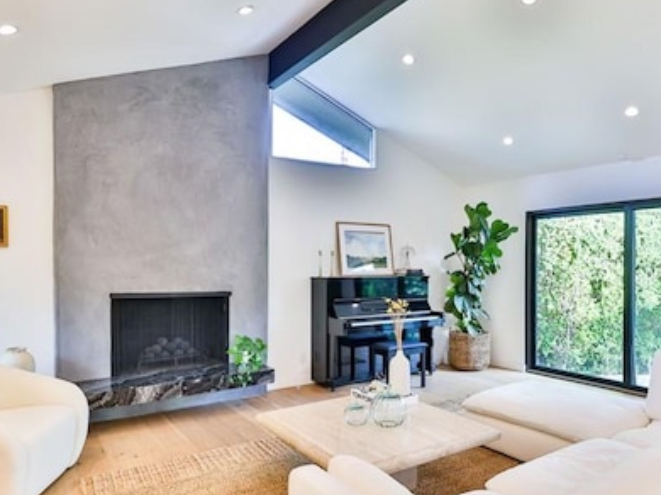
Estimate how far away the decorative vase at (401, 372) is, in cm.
310.4
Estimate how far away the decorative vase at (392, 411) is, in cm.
274.9
